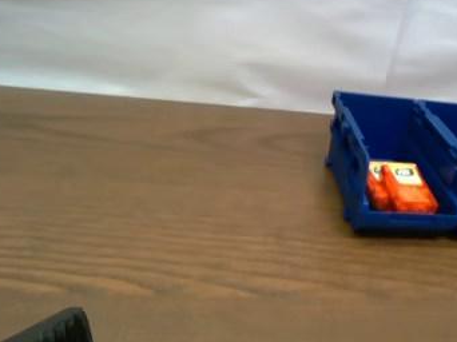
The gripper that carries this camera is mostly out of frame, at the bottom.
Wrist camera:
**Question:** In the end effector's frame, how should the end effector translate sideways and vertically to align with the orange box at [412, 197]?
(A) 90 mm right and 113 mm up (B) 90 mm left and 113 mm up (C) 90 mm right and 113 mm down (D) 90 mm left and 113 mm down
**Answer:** (C)

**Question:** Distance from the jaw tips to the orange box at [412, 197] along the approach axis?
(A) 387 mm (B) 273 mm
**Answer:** (B)

